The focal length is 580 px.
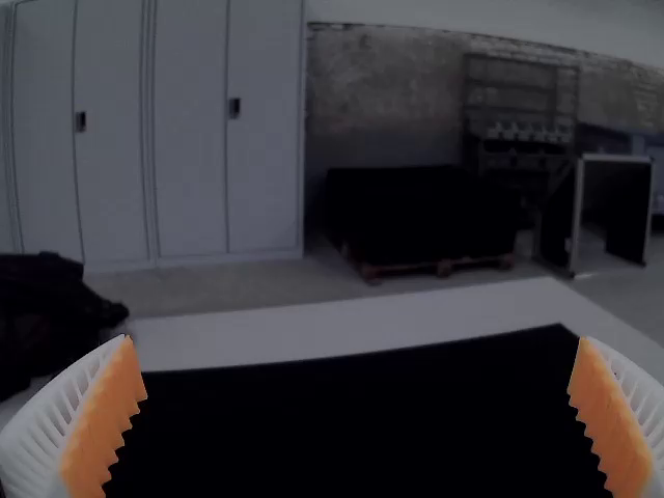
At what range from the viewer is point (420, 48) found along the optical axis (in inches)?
158.91

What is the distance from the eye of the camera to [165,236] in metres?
3.621

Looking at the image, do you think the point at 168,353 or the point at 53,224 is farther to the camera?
the point at 53,224

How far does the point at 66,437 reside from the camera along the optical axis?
0.090 metres

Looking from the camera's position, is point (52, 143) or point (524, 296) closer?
point (524, 296)

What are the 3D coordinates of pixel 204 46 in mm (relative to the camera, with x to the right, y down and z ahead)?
(-995, -1347, 3268)

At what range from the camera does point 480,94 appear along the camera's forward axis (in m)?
4.291

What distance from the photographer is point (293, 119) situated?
3607mm

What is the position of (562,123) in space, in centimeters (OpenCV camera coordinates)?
(173.8, -117.1, 456.2)

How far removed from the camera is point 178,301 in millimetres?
3117

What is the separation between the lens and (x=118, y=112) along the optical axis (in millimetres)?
3248

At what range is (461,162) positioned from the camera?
14.741 feet

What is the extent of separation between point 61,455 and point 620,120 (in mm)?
5442

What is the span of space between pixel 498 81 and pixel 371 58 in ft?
3.510

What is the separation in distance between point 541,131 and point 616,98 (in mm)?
980

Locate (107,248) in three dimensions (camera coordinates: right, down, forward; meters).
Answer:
(-1.723, -0.073, 3.523)

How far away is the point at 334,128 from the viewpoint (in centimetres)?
413.1

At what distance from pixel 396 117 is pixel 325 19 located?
3.122 feet

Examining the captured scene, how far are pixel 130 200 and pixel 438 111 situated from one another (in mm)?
2391

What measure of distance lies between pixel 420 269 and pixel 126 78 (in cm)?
228.8

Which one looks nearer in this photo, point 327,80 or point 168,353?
point 168,353
